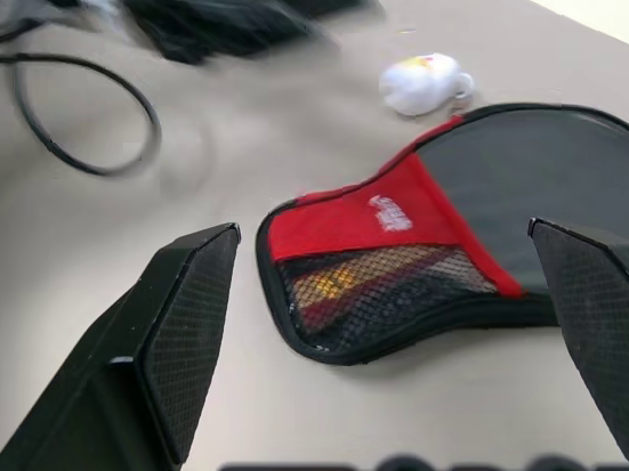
Looking at the small white plush charm, how wide is it? Give it in meters.
About 0.047 m, judging by the image.
how long is the small white plush charm actually, not in the image
Give it in meters.
0.067 m or so.
From where this photo was taken, how far away is the small white plush charm? Give it in meters.
Roughly 0.345 m from the viewpoint.
